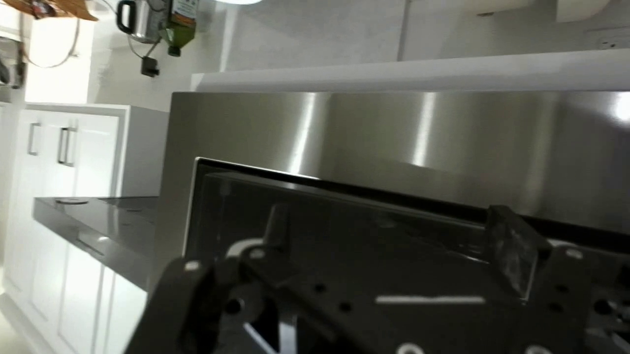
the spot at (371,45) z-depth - 103.5 centimeters
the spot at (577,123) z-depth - 21.9 centimeters
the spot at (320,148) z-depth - 32.5 centimeters
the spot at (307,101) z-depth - 33.4 centimeters
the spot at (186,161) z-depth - 44.1 centimeters
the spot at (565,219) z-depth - 21.8 centimeters
